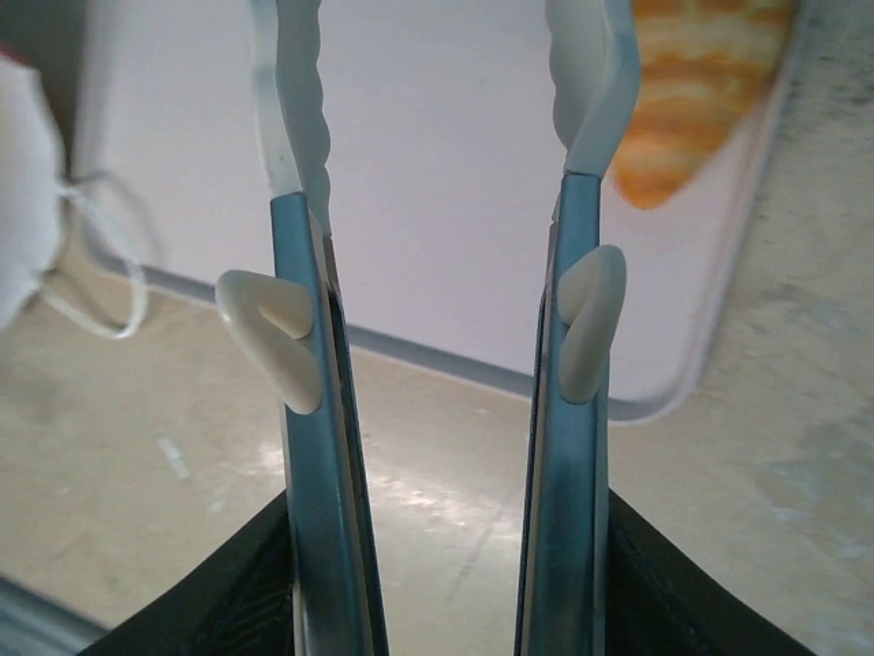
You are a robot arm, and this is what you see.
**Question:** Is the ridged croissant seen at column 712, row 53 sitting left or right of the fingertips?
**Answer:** right

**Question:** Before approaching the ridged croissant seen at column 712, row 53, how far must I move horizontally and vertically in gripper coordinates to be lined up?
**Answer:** right by 10.1cm; up by 7.1cm

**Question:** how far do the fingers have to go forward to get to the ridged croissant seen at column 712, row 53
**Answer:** approx. 15.7cm

